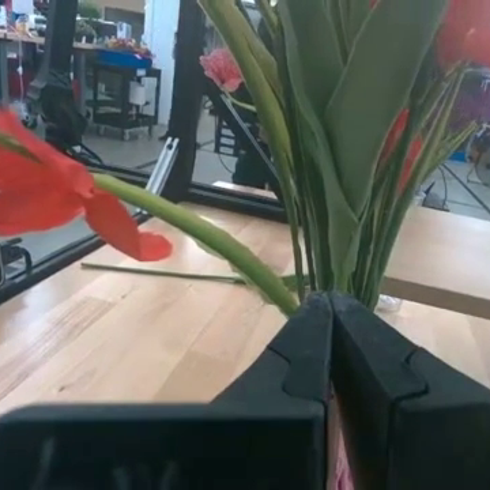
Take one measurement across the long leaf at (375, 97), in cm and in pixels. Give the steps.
Real span: about 1.6 cm
Edges: (339, 82), (402, 108)
Apparent span = sqrt((402 - 339)^2 + (108 - 82)^2) = 68 px
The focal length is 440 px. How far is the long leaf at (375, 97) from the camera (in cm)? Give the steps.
Depth = focal length * real span / apparent span = 440 * 1.6 / 68 = 10.4 cm
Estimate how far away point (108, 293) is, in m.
0.45
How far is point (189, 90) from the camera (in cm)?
72.5
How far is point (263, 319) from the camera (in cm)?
45.9
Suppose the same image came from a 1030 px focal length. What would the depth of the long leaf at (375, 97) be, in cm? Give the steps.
Depth = focal length * real span / apparent span = 1030 * 1.6 / 68 = 24.2 cm
